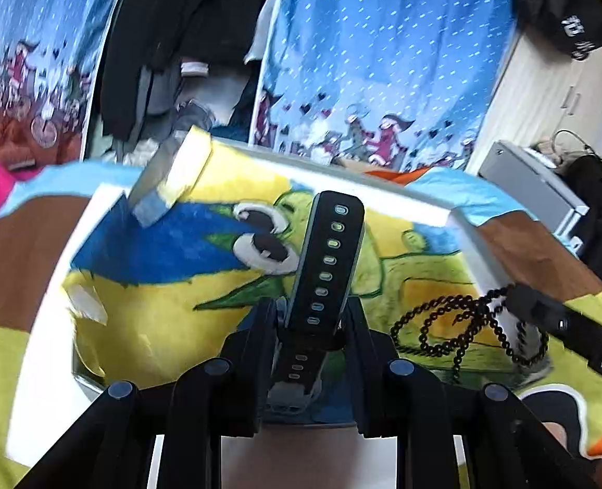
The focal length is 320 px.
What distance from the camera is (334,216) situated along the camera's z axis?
10.0 centimetres

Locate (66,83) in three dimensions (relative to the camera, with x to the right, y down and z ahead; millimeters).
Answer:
(-583, -385, 555)

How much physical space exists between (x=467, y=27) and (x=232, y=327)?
86.3 centimetres

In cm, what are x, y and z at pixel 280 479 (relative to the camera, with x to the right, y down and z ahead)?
(-1.2, 12.9, 14.1)

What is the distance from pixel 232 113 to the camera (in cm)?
109.2

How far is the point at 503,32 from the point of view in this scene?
60.2 cm

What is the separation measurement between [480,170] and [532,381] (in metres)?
0.949

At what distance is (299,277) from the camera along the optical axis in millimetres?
107

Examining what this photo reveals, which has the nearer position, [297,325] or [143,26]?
[297,325]

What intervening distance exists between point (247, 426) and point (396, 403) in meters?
0.038

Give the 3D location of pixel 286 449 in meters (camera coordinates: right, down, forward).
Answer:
(-0.009, 0.115, 0.153)

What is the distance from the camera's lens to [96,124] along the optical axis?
2.373ft

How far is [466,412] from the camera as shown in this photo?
0.066 m

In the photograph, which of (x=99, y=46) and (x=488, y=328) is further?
(x=99, y=46)

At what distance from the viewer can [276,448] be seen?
15.2 cm

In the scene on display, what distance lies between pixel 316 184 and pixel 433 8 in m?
0.664

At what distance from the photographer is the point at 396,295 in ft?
0.879

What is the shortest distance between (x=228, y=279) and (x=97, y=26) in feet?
2.419

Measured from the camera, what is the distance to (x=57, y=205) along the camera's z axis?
0.227m

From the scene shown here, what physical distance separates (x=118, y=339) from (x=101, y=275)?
3.6 cm

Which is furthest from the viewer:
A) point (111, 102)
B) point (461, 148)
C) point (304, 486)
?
point (461, 148)

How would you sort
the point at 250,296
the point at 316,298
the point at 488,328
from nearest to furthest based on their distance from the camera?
the point at 316,298, the point at 250,296, the point at 488,328

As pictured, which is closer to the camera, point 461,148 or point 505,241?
point 505,241
